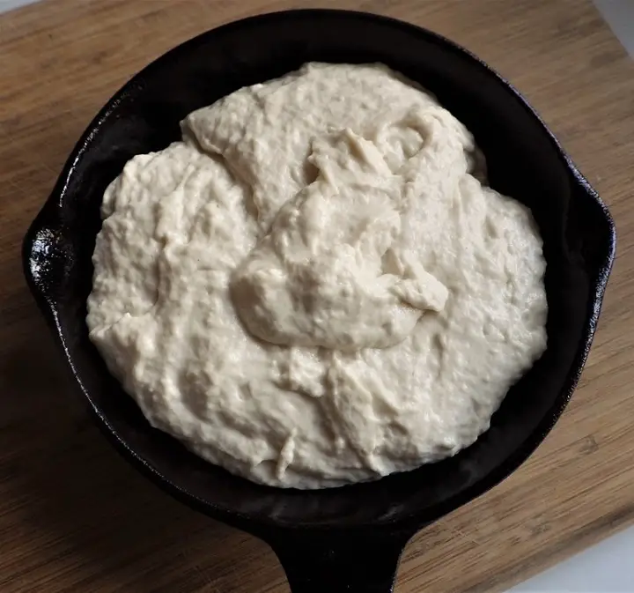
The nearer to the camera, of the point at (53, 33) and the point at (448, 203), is the point at (448, 203).
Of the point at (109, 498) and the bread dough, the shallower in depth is the bread dough.
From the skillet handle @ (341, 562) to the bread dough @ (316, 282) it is 9.6cm.
